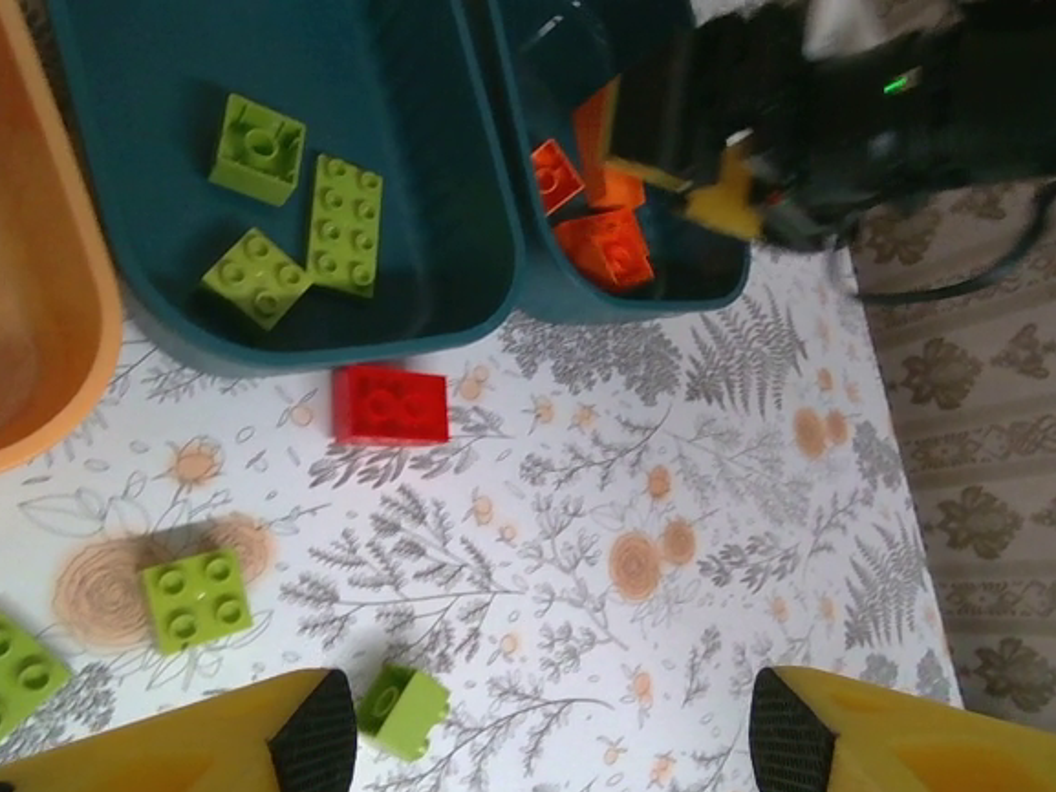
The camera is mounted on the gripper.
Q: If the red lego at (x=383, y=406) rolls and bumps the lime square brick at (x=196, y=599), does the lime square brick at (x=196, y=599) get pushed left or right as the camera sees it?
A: left
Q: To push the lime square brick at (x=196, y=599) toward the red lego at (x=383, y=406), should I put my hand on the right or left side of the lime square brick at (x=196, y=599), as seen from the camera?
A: left
